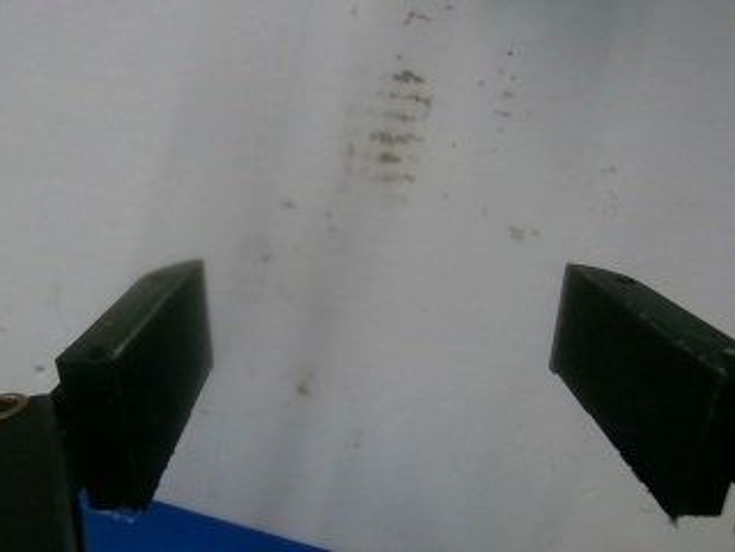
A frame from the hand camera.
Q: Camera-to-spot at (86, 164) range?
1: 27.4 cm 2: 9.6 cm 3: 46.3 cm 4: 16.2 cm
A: 1
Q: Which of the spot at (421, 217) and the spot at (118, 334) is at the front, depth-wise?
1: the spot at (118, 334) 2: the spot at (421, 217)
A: 1
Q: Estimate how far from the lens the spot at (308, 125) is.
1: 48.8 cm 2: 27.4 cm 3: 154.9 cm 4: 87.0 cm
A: 2
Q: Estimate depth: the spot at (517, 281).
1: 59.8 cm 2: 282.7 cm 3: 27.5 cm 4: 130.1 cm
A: 3
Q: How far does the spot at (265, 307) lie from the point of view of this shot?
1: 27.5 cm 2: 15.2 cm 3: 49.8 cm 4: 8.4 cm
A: 1
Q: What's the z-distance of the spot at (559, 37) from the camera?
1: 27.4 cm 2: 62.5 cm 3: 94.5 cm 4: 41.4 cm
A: 1
